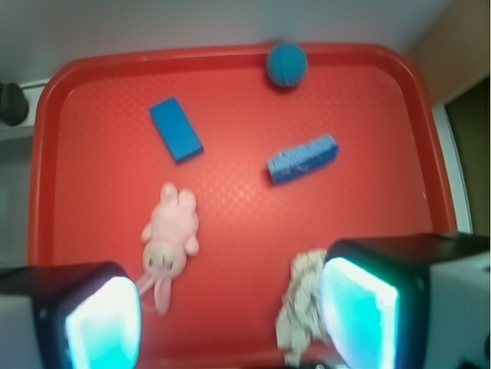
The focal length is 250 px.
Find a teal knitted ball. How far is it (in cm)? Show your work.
Position in the image: (287, 64)
Edges: (286, 44), (286, 87)
Apparent size = 87 - 44 = 43 px
Actual size ~ 4.3 cm
Depth = focal length * actual size / apparent size = 250 * 4.3 / 43 = 25.0 cm
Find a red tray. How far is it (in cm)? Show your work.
Position in the image: (92, 154)
Edges: (241, 46), (241, 354)
Apparent size = 354 - 46 = 308 px
Actual size ~ 29.9 cm
Depth = focal length * actual size / apparent size = 250 * 29.9 / 308 = 24.3 cm
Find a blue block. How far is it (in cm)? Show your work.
Position in the image: (176, 129)
Edges: (162, 137), (189, 122)
Apparent size = sqrt((189 - 162)**2 + (137 - 122)**2) = 31 px
Actual size ~ 2.9 cm
Depth = focal length * actual size / apparent size = 250 * 2.9 / 31 = 23.4 cm
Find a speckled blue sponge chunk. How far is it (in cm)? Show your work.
Position in the image: (303, 158)
Edges: (270, 173), (337, 144)
Apparent size = sqrt((337 - 270)**2 + (173 - 144)**2) = 73 px
Actual size ~ 7.0 cm
Depth = focal length * actual size / apparent size = 250 * 7.0 / 73 = 24.0 cm
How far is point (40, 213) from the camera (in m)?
0.23
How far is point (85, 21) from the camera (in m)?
0.22
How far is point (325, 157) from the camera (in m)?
0.24
